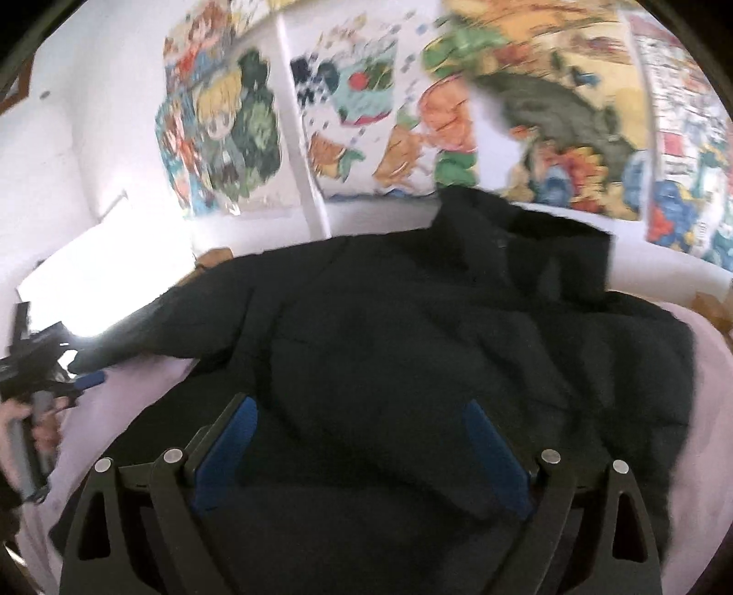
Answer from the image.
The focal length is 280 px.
deeper of the black padded jacket at <435, 329> and the sleeve at <138, 334>: the sleeve
straight-line distance the black padded jacket at <435, 329> to the sleeve at <138, 334>: 36.5 cm
the point at <330, 129> depth: 36.0 cm
farther from camera (the point at <497, 321> vs the point at <305, 289>): the point at <305, 289>
the point at <579, 419> camera distance: 16.1 cm
